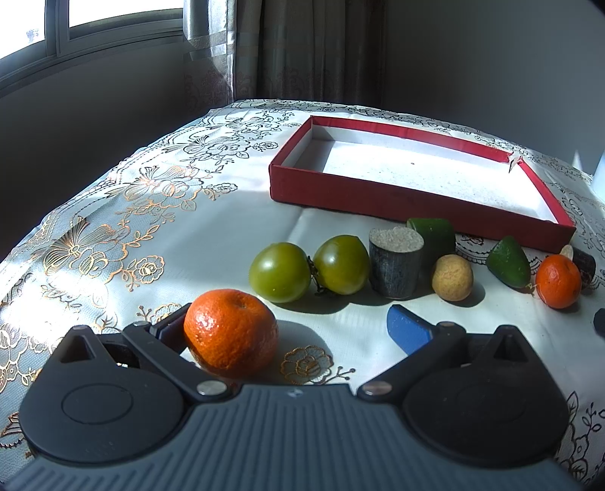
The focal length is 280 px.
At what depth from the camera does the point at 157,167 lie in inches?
12.03

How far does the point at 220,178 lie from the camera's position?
11.08 inches

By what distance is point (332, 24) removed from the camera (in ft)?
2.363

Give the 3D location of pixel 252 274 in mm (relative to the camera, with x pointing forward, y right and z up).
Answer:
(152, -23, -18)

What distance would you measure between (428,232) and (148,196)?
0.829 ft

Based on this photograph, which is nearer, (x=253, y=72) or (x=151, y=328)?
(x=151, y=328)

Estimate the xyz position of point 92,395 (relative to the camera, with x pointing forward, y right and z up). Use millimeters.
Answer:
(47, -49, -37)

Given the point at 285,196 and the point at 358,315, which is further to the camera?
the point at 285,196

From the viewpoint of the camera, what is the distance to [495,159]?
0.317 m

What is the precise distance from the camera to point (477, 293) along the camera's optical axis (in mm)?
162

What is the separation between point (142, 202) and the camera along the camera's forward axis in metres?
0.247

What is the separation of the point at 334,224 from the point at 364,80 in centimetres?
111.6

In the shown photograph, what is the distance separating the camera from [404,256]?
14.9 cm

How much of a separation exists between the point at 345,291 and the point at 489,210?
145 mm

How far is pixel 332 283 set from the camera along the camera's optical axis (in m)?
0.153

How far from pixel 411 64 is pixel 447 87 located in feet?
0.631

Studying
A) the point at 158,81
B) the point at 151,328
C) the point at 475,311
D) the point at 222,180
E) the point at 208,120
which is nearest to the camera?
the point at 151,328

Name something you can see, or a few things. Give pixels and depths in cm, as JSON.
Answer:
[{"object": "upright cylinder", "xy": [395, 260], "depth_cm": 15.1}, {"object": "tan round fruit", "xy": [452, 277], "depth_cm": 14.9}, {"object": "large mandarin", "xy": [231, 332], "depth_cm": 10.3}]
